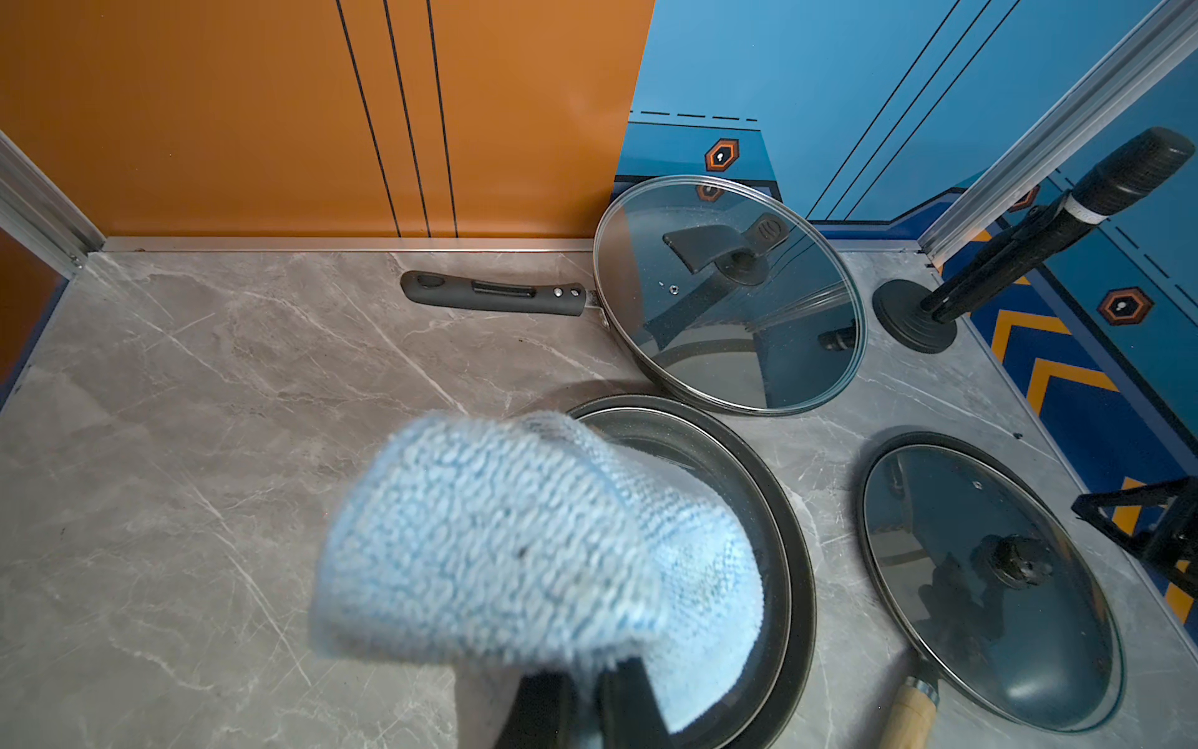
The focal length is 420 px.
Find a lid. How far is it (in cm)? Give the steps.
Position in the image: (730, 294)
Edge pixels: (605, 213), (852, 378)
Size in the image = √((852 - 605)² + (378 - 213)²) = 297 px
Real size ≈ 30.9 cm
Depth = focal length × real size / size in the image = 420 × 30.9 / 297 = 43.7 cm
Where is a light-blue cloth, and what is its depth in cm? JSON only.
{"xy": [521, 544], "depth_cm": 7.3}
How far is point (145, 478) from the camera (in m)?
0.36
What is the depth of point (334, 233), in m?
0.53
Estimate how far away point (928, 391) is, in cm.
54.5
